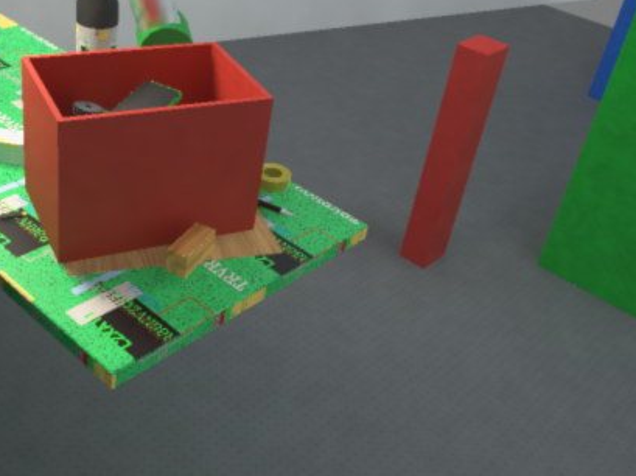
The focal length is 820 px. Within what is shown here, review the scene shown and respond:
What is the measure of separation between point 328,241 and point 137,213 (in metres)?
0.300

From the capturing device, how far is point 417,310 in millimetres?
2633

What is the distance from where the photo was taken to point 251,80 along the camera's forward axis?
1.152 metres

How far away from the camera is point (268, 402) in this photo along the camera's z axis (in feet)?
7.210

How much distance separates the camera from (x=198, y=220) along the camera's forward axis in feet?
3.846

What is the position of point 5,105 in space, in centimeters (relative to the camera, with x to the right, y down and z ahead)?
(-56.8, -24.1, 143.0)

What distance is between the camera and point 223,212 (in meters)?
1.188

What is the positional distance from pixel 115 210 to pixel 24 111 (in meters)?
0.215

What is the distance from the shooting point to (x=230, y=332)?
7.850ft

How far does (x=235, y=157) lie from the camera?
44.93 inches

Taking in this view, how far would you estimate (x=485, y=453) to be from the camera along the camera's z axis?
2.199 meters

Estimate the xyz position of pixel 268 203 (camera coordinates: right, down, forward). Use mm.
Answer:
(-79, -55, 1286)

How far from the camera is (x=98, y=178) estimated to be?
104.4 cm

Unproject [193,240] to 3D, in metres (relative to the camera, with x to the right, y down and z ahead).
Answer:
(-0.173, 0.003, 1.129)
